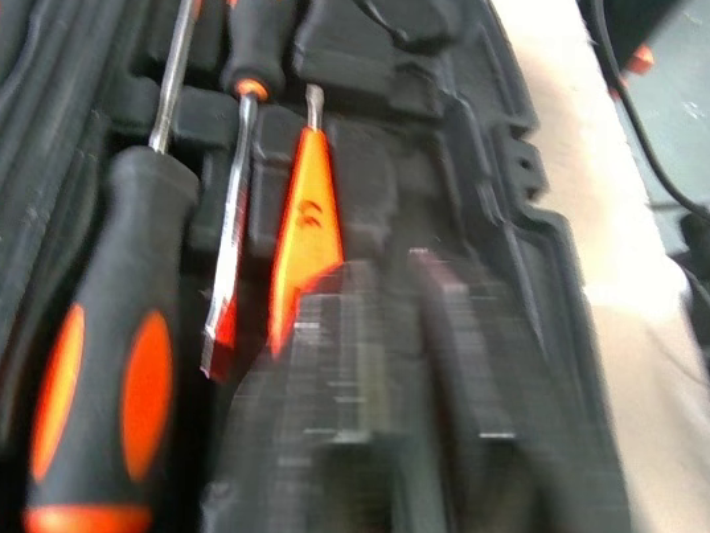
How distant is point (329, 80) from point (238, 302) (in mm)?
87

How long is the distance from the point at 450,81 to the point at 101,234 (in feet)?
0.432

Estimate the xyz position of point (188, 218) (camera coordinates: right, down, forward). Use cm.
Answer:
(-4.3, -1.2, 13.3)

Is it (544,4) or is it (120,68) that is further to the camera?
(544,4)

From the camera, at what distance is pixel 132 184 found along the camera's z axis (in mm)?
125

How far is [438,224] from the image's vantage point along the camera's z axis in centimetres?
17.5

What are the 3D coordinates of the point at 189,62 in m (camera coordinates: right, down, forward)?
(-0.053, -0.066, 0.164)

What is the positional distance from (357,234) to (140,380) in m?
0.067

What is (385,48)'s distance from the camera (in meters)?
0.185

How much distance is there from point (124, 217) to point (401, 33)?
5.15 inches

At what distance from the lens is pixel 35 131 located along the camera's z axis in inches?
4.82

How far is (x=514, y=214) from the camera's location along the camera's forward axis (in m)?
0.159

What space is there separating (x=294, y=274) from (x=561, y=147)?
14.4 centimetres

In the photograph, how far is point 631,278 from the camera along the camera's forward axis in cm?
19.4

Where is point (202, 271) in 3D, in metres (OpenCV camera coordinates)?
(-0.040, 0.001, 0.136)

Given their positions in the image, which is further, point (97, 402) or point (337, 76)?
point (337, 76)

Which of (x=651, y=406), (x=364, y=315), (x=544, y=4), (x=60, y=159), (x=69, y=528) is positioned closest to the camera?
(x=364, y=315)

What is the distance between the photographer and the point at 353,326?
6.7 cm

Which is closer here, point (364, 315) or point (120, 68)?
point (364, 315)

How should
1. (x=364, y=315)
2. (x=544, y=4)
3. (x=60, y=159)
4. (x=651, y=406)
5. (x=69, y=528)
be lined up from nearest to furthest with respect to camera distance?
(x=364, y=315), (x=69, y=528), (x=60, y=159), (x=651, y=406), (x=544, y=4)

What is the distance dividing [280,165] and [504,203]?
0.069 metres

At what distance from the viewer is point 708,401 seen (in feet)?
0.579

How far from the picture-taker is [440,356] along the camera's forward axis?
2.58 inches
